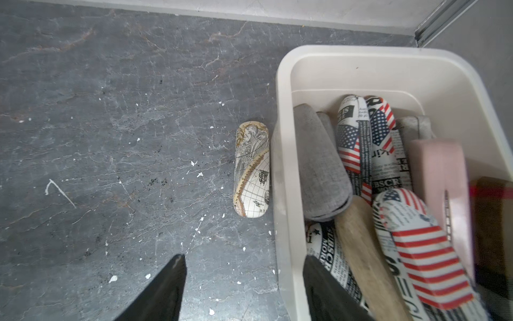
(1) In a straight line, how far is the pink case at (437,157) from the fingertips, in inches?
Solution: roughly 7.9 inches
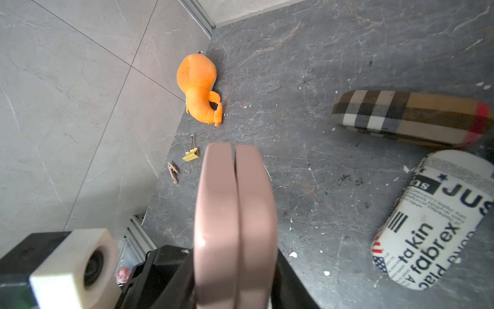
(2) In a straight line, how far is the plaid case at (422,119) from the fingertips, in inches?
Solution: roughly 11.0 inches
